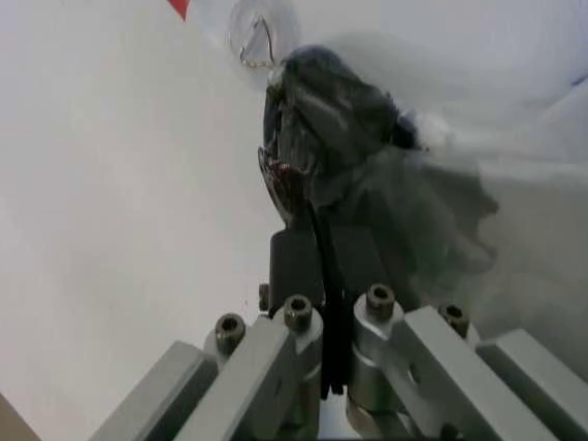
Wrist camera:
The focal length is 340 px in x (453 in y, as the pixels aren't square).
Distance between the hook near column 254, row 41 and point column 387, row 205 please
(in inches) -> I'd say 4.0 in.
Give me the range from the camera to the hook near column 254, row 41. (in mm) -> Approximately 180 mm.
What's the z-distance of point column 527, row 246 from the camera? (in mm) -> 114 mm.
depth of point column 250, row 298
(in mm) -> Point column 250, row 298 sits about 262 mm away.
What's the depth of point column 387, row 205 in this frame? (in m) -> It's about 0.133 m away.
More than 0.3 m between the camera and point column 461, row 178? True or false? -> False.
